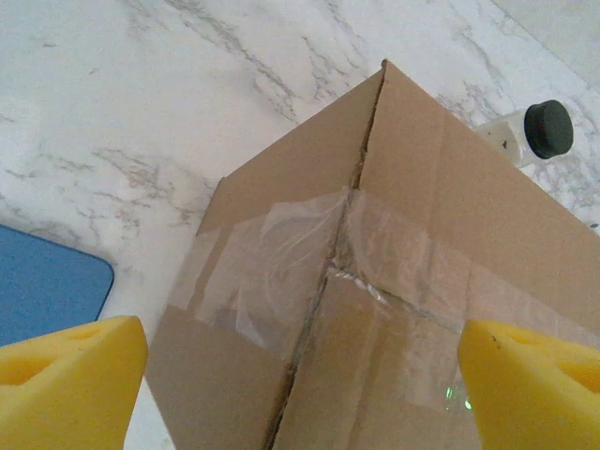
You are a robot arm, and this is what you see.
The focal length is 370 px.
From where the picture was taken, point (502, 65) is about 43.5 centimeters away.
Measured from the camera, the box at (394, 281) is 9.7 centimeters away.
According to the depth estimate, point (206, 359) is 12.7 centimeters from the camera.
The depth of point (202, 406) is 11.5 centimeters.
